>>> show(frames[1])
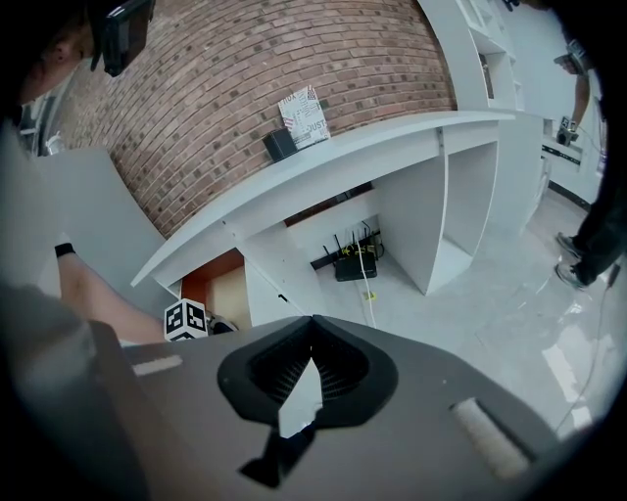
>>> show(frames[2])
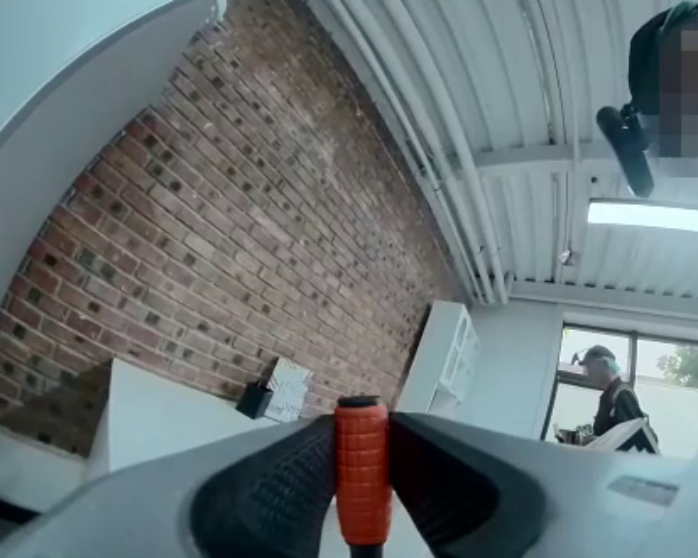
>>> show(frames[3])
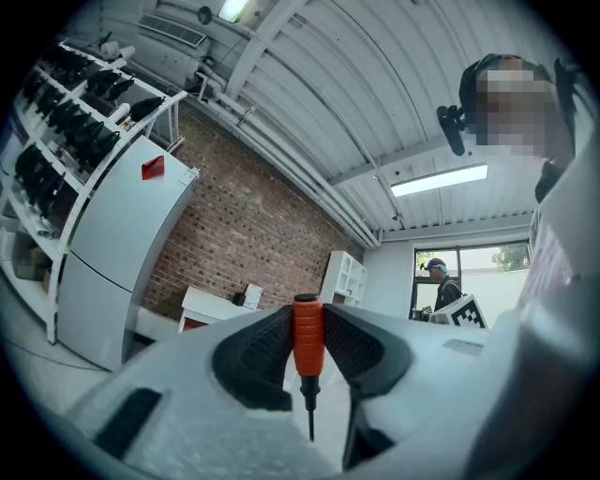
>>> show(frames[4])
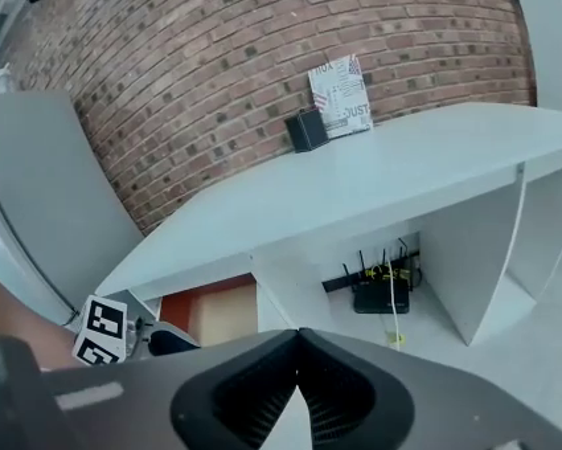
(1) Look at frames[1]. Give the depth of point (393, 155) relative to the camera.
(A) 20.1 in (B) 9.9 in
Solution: (B) 9.9 in
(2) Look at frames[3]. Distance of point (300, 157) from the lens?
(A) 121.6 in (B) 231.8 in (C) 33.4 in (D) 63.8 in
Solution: (D) 63.8 in
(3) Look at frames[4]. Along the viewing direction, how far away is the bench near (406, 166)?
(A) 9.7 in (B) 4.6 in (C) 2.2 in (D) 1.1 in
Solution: (A) 9.7 in
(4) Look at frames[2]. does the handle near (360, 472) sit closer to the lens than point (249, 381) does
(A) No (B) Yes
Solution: (B) Yes
